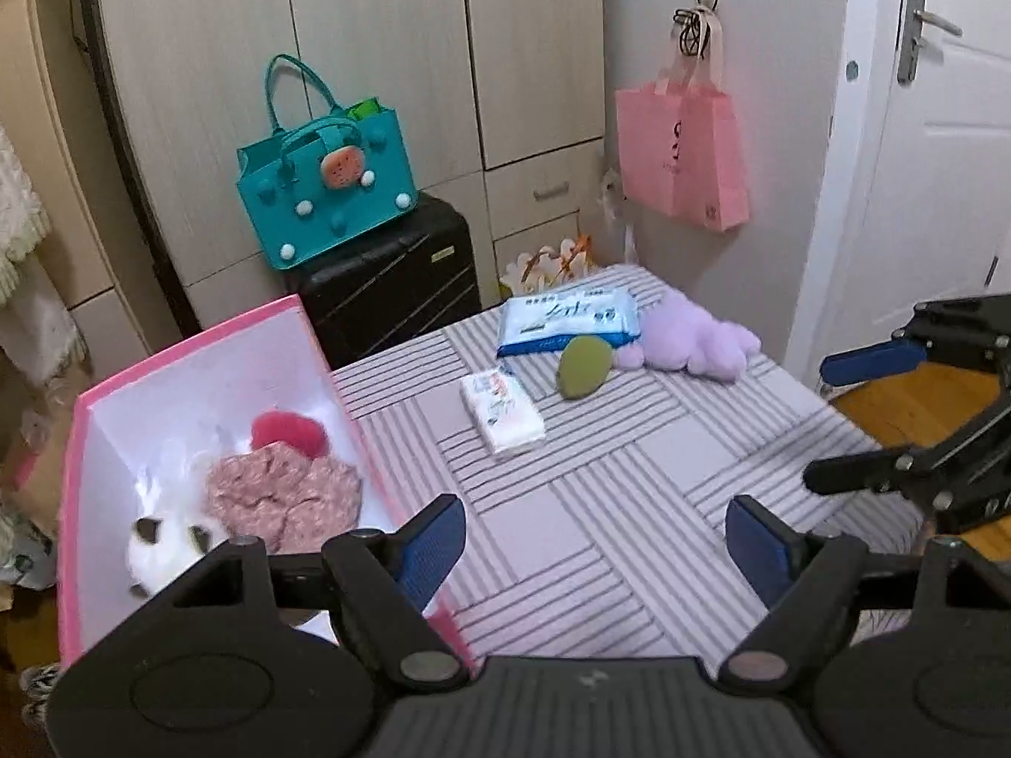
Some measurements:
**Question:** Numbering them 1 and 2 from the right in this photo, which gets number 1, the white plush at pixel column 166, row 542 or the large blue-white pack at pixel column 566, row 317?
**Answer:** the large blue-white pack

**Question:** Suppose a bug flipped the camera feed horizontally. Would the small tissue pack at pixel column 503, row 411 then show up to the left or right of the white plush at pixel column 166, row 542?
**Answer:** left

